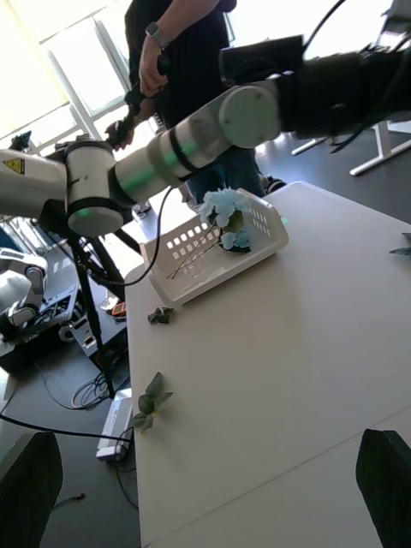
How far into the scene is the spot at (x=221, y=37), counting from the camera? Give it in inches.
around 49.3 in
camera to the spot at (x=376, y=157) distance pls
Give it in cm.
around 270.0 cm
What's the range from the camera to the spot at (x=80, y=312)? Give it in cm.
around 255.4 cm
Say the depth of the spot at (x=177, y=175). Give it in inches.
around 17.6 in
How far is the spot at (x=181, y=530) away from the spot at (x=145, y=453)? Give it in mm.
around 147 mm
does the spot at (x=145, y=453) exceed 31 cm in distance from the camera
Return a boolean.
true
